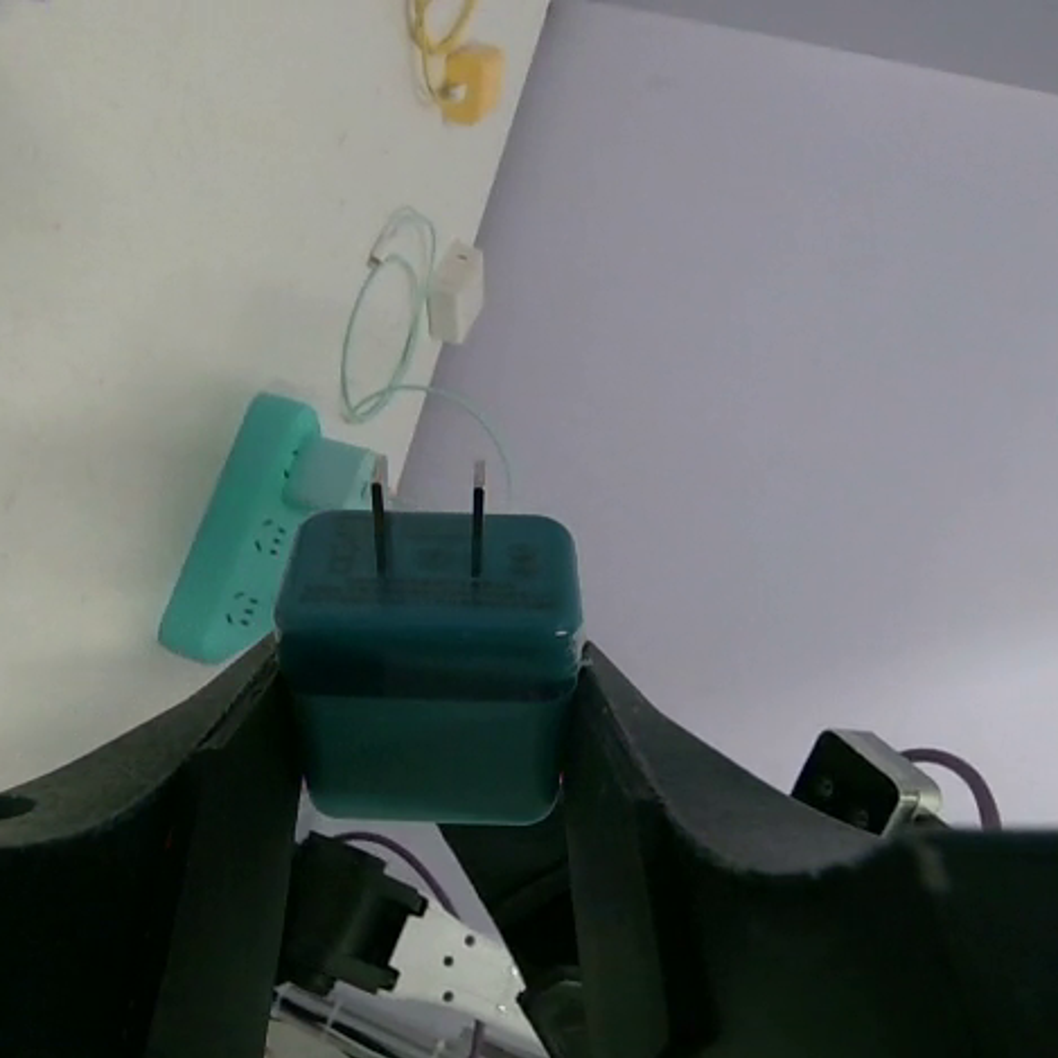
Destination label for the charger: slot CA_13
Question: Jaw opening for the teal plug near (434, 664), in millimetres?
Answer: 39

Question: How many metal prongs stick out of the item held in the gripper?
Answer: There are two metal prongs.

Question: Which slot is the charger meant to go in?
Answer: The charger should go in slot CA_13.

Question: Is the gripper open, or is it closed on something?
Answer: The gripper is closed on an object it is holding between its jaws.

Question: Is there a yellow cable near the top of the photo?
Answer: Yes, there is.

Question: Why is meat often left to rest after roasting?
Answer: Resting lets the juices settle back through the meat so that fewer run out when it is cut.

